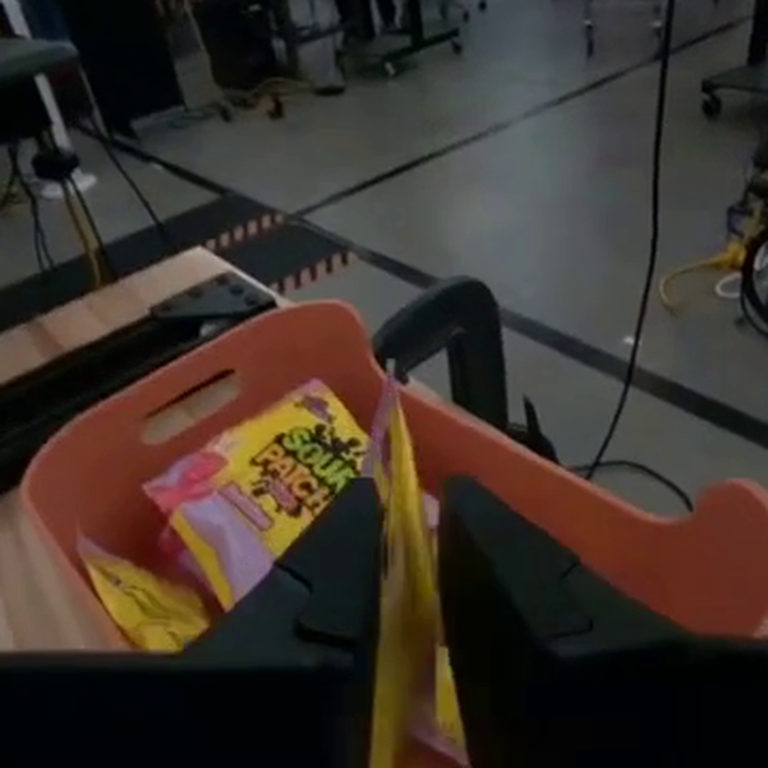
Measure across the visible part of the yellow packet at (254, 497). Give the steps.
True size ≈ 7.5 cm
Opposite edges: (187, 547), (355, 423)
Apparent size = √((355 - 187)² + (547 - 423)²) = 209 px
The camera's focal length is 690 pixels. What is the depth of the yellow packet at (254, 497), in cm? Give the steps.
Distance from the camera = focal length · true size / apparent size = 690 · 7.5 / 209 = 24.8 cm
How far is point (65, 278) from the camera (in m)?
2.938
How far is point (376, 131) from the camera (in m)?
3.458
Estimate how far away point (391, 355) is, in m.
0.321
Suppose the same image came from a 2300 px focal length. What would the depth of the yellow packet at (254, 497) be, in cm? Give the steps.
Distance from the camera = focal length · true size / apparent size = 2300 · 7.5 / 209 = 82.5 cm
